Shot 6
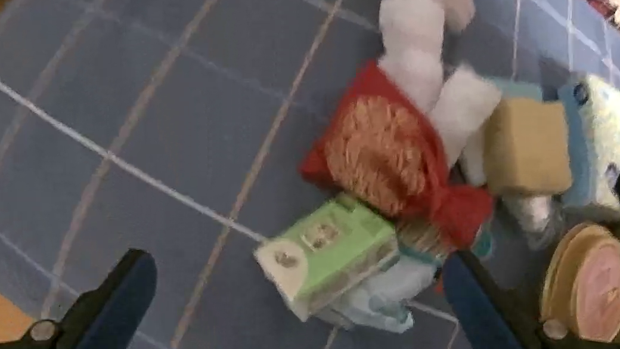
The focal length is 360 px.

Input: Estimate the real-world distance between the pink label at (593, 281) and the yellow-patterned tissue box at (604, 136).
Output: 126mm
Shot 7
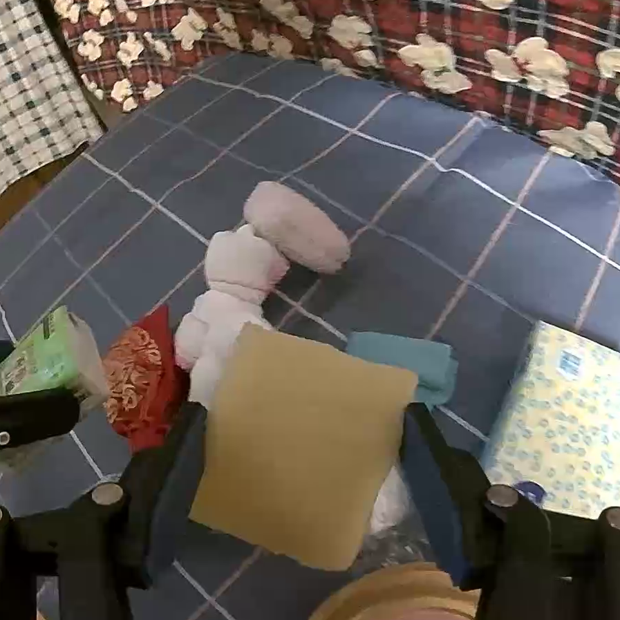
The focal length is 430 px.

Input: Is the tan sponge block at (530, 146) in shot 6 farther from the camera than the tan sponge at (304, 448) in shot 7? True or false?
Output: True
